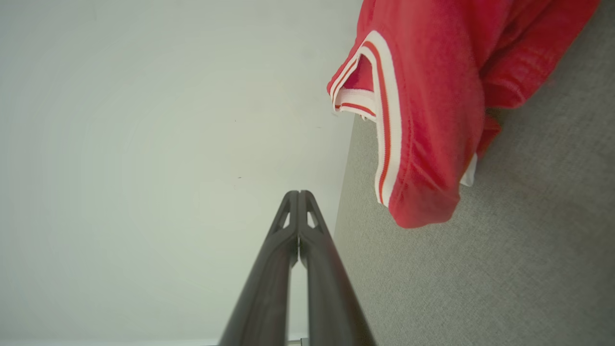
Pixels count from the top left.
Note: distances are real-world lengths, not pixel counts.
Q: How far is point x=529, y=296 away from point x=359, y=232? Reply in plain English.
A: My estimate is 25.7 cm.
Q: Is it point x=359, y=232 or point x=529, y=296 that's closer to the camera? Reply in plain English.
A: That would be point x=529, y=296.
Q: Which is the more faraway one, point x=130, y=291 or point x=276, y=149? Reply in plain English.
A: That would be point x=130, y=291.
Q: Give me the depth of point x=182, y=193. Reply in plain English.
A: Looks like 64.9 cm.
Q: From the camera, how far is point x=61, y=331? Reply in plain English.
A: Around 70.5 cm.
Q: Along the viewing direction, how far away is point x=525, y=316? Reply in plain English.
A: Its depth is about 12.2 cm.
